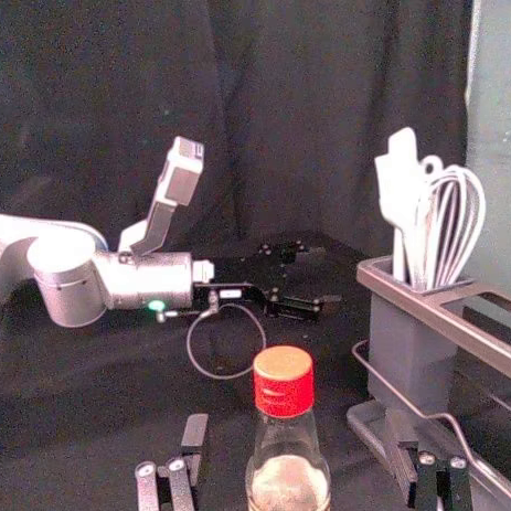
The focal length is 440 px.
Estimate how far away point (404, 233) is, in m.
0.318
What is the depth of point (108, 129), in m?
0.762
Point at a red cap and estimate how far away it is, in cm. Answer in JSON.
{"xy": [284, 385], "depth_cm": 20.0}
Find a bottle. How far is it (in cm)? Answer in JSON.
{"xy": [286, 469], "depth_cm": 20.5}
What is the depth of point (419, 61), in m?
0.847
